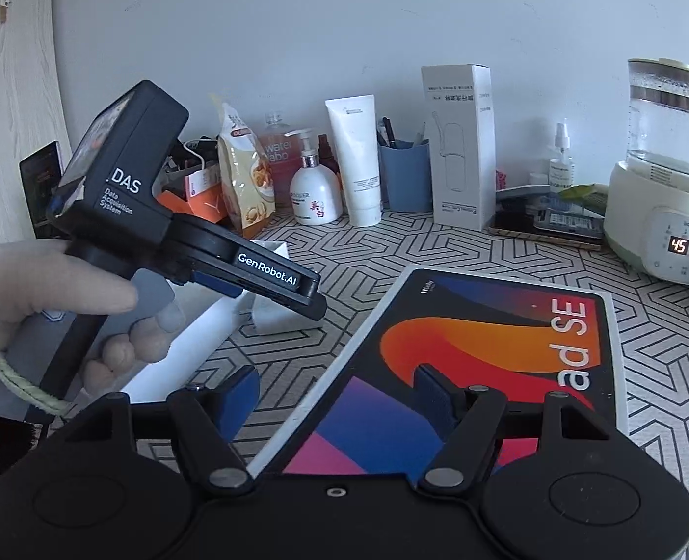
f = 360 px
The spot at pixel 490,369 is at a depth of 7.5 in.
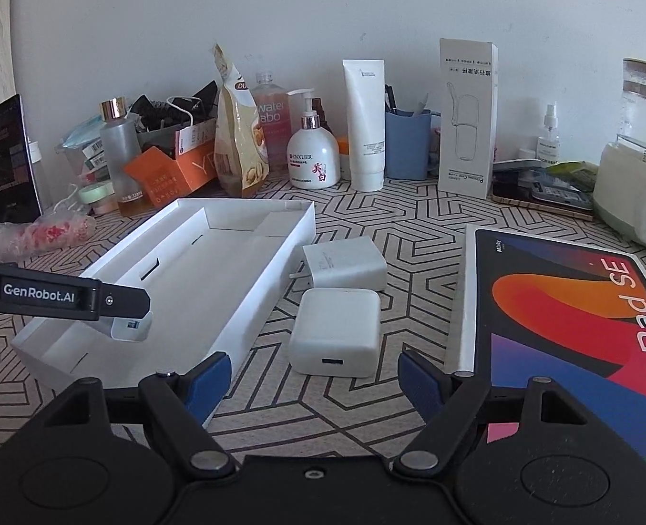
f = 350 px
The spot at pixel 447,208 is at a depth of 16.9 in.
